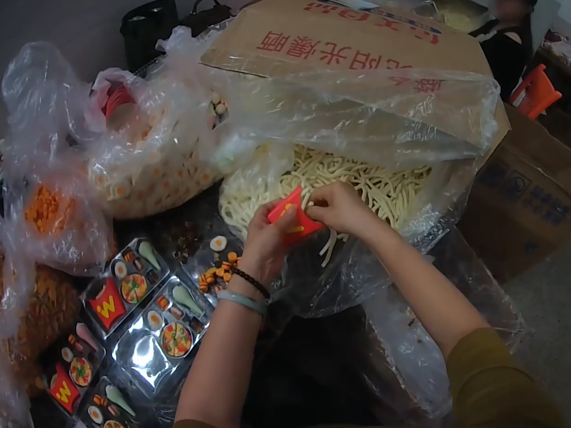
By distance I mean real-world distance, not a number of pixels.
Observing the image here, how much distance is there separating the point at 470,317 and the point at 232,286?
1.036 ft

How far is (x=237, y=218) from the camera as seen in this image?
54.0cm

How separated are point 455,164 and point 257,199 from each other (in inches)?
14.28

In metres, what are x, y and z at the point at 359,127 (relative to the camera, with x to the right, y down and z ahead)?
(0.097, -0.119, 0.365)

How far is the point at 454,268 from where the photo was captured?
0.748 meters

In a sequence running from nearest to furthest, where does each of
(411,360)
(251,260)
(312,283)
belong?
(251,260) < (312,283) < (411,360)

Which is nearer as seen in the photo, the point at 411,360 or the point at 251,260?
the point at 251,260

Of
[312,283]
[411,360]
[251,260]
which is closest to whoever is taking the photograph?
[251,260]

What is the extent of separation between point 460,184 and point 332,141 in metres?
0.219

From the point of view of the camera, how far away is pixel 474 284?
2.256 ft

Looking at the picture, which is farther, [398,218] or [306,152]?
[306,152]

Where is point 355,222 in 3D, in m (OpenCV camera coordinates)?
(0.094, 0.012, 0.370)

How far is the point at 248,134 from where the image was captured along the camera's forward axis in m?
0.413

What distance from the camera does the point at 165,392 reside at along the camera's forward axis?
37.2 centimetres

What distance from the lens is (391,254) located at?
0.344 meters

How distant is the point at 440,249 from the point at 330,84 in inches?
26.69

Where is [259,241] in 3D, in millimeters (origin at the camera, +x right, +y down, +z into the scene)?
(-36, 37, 386)

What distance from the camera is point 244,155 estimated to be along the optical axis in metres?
0.535

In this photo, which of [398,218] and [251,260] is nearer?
[251,260]

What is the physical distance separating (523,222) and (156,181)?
3.572 ft

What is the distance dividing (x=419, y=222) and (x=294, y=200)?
0.220 meters

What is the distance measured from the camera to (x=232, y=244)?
518 millimetres

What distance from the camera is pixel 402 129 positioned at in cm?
36.0
